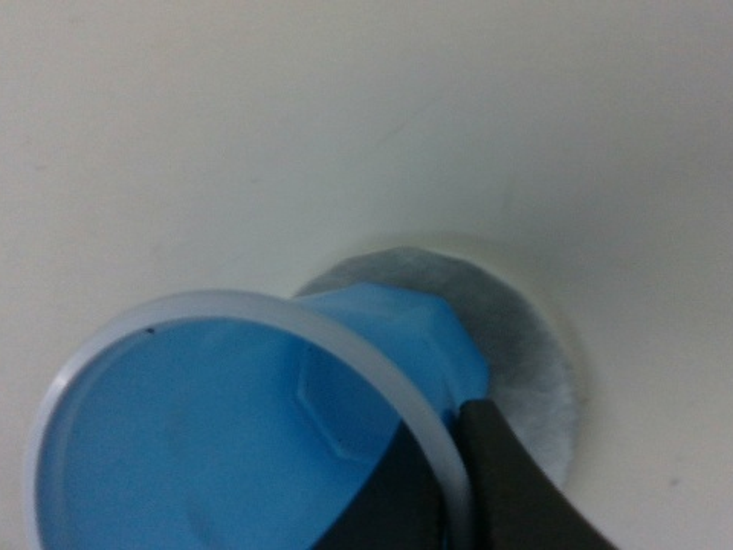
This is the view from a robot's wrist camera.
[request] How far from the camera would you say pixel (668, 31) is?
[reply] 17.8 cm
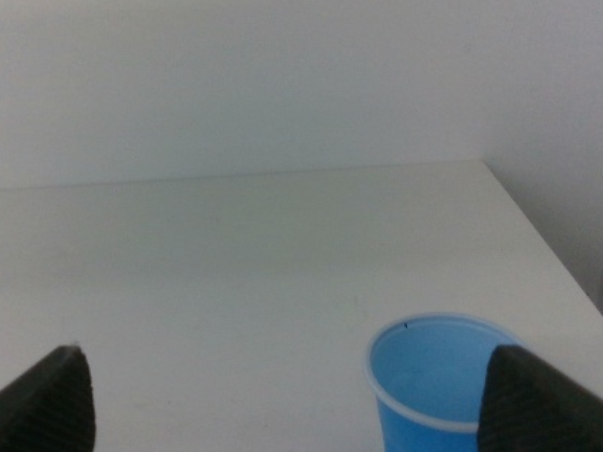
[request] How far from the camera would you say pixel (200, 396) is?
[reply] 36.4 cm
